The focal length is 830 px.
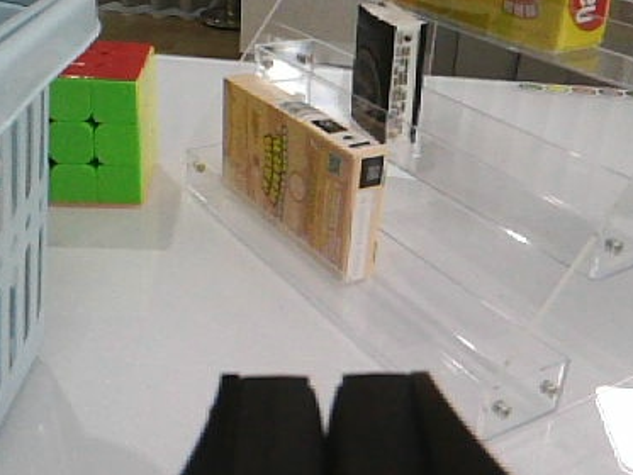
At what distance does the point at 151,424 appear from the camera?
1.258ft

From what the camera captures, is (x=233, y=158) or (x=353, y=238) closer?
(x=353, y=238)

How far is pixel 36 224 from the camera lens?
14.50 inches

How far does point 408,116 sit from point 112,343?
0.713 feet

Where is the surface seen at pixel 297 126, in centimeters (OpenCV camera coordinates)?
(-1.1, -6.7, 49.8)

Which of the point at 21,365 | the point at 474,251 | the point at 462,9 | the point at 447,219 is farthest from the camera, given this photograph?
the point at 447,219

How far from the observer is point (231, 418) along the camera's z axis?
103 mm

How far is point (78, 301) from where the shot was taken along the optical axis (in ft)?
1.537

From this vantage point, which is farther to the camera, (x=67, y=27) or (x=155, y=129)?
(x=155, y=129)

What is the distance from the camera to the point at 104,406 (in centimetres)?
39.3

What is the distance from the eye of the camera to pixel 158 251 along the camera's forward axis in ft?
1.715

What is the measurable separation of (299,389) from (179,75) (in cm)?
75.6

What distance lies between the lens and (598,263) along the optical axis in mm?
378

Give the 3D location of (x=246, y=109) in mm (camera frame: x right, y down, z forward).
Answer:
(-46, -84, 546)

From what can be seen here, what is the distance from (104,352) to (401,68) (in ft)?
0.748

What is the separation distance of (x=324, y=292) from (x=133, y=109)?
175 millimetres

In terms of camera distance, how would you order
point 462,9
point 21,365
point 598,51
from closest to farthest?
point 21,365, point 598,51, point 462,9

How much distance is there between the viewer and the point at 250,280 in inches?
19.71

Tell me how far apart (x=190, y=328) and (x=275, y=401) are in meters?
0.354

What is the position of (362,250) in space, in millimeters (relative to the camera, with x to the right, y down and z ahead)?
(27, 7, 491)

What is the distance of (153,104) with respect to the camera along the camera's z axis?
0.604 m

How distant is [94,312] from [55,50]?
20.5 centimetres
